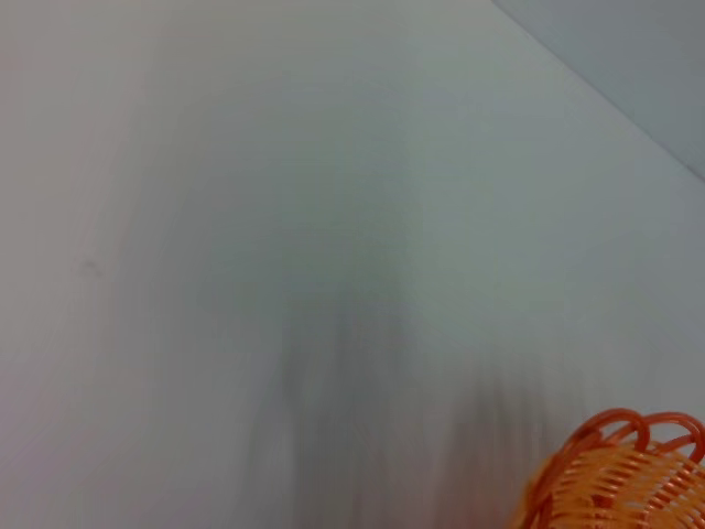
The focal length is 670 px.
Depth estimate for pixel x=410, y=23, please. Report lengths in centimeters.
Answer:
29.9
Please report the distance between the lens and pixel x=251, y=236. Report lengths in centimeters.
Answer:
19.9
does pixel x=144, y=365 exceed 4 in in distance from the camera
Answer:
Yes.
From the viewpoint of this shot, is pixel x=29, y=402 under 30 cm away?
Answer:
Yes.
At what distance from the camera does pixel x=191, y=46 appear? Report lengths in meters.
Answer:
0.207
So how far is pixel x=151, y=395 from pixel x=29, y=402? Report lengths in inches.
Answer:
1.1
